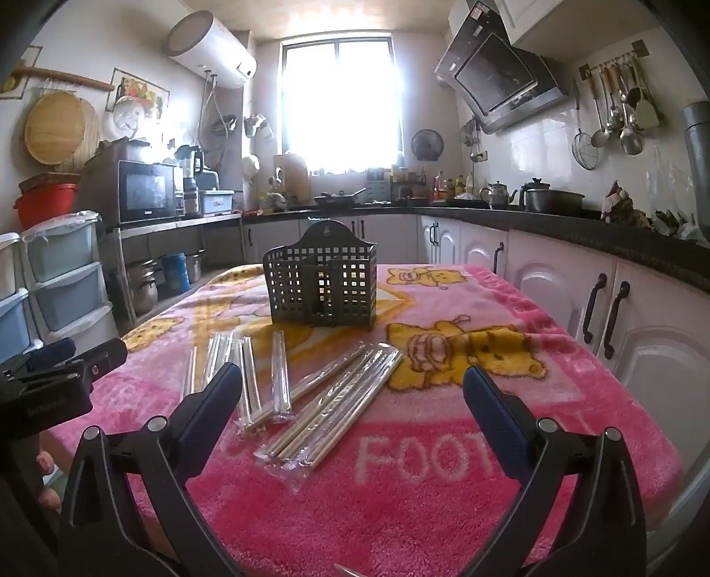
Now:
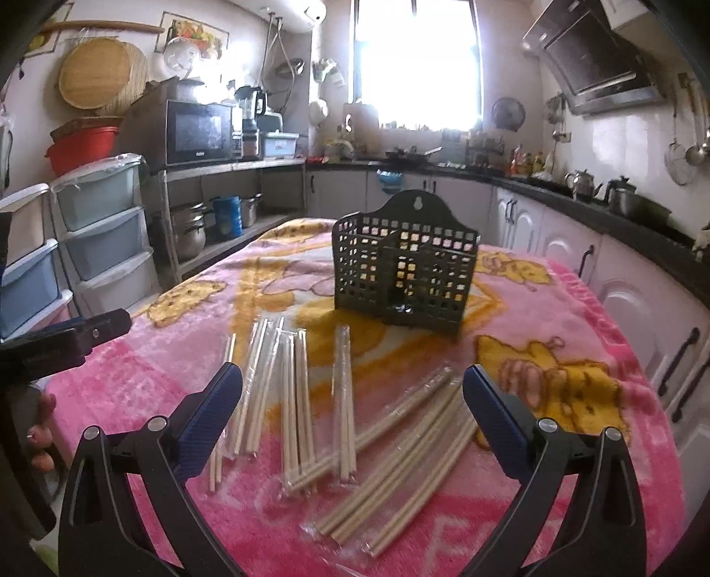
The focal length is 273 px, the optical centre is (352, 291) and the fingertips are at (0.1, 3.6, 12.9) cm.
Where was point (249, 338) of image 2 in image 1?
[207, 349]
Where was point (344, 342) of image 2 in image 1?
[280, 340]
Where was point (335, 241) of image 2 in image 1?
[266, 269]
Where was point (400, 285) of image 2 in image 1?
[322, 298]
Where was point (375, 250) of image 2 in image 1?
[297, 271]
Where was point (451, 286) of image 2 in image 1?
[359, 288]
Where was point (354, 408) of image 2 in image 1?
[289, 378]
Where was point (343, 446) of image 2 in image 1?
[281, 397]
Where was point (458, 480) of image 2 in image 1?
[375, 411]
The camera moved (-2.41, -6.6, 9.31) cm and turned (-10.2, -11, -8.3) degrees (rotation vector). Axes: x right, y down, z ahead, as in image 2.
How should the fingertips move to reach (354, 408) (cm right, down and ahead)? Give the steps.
Same point in image 1: (289, 378)
Lens distortion: small
Corrected for the turn = (289, 378) rotated by (10.2, 11, 8.3) degrees = (336, 320)
Shift in y = 320 − 408 = -88 px
Pixels from centre = 320 − 291 = 29 px
Depth = (focal length × move down − pixels from centre × move ahead) / shift = (273 × (-6.6) − 29 × 9.31) / (-88) = (-1801.8 − 269.99) / (-88) = -2071.79 / (-88) = 23.5 cm
Right of the camera ≈ 0.2 cm
Down from the camera ≈ 10.7 cm
Offset = (right, down, depth) − fingertips = (0.2, 10.7, 23.5) − (0.1, 3.6, 12.9) = (0.1, 7.1, 10.6) cm
Would closing now pinch that exact spot? no
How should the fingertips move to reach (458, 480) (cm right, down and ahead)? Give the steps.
Same point in image 1: (375, 411)
Lens distortion: too large to triangulate
Estimated depth ≈ 15.8 cm
Right of the camera ≈ 8.0 cm
Down from the camera ≈ 14.2 cm
Offset = (right, down, depth) − fingertips = (8.0, 14.2, 15.8) − (0.1, 3.6, 12.9) = (7.9, 10.6, 2.9) cm
Would closing now pinch that exact spot? no
